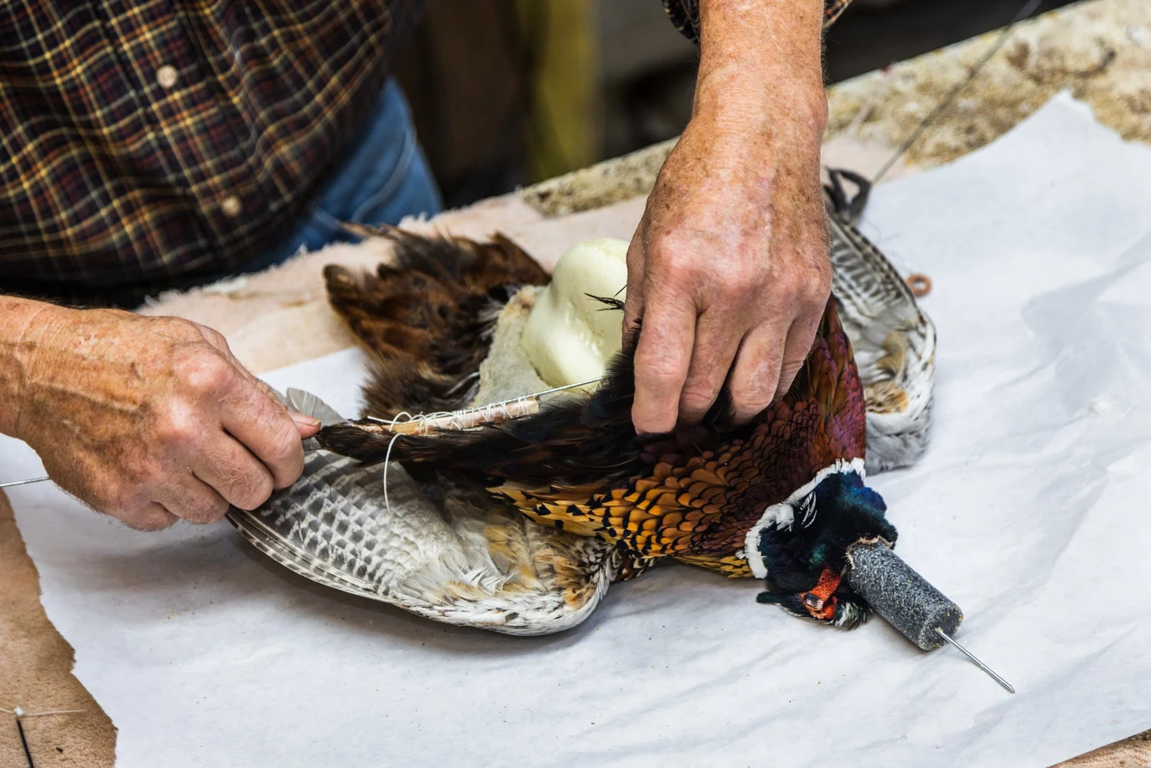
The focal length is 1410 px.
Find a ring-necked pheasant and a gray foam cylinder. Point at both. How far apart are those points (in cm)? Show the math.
Ring-necked pheasant: pixel (601, 455), depth ≈ 64.6 cm
Gray foam cylinder: pixel (901, 594), depth ≈ 65.1 cm
Offset across the image ≈ 15.3 cm
Depth offset = 65.1 - 64.6 = 0.5 cm
Distance = √(offset across the image² + depth offset²) = √(15.3² + 0.5²) = 15.3 cm
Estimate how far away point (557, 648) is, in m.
0.687
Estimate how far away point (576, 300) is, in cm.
69.7
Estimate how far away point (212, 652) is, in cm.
68.5
